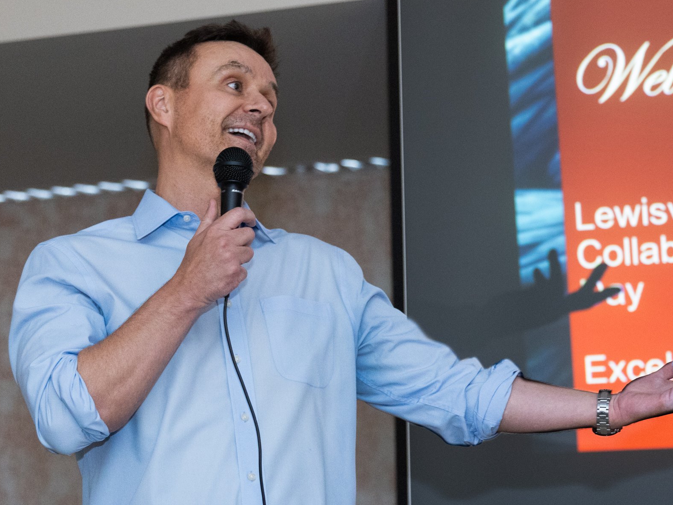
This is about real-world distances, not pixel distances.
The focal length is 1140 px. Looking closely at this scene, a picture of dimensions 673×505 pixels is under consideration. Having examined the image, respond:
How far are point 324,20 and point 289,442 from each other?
1.92 metres

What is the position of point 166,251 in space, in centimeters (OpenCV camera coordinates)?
(-28, 0, 187)

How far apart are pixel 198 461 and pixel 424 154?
5.00ft

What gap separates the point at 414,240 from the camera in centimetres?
297

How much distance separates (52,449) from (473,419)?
67cm

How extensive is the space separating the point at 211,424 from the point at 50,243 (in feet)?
1.24

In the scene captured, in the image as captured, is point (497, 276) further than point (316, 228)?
No

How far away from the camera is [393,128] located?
121 inches

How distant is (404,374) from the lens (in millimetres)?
1941

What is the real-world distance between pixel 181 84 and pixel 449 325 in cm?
118

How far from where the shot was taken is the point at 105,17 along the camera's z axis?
340 cm

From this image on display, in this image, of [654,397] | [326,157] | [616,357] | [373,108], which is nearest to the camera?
[654,397]

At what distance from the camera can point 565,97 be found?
2954 millimetres

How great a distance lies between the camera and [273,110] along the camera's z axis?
1960 millimetres

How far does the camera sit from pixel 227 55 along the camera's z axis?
77.3 inches

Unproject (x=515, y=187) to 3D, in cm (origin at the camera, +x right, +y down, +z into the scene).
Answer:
(46, -17, 294)

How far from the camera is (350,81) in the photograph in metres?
4.03

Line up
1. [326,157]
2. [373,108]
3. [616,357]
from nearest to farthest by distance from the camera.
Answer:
1. [616,357]
2. [373,108]
3. [326,157]

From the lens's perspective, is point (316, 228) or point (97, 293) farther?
point (316, 228)

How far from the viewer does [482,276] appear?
2.90 m

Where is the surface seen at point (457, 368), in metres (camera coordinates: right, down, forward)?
(0.20, 0.19, 1.90)

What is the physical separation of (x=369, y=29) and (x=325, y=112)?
1.07 m

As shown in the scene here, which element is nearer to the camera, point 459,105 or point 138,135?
point 459,105
